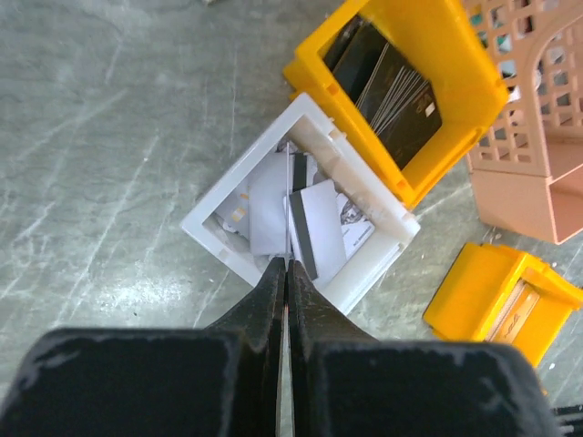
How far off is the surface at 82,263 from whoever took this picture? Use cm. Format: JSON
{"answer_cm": 28.9}
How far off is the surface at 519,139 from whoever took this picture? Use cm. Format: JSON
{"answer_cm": 31.7}
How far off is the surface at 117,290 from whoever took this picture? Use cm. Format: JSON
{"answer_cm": 30.2}
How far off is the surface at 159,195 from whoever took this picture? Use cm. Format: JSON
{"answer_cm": 29.5}
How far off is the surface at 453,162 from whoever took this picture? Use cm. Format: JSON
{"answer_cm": 32.8}
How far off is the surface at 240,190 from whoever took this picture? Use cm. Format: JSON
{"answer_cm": 29.4}
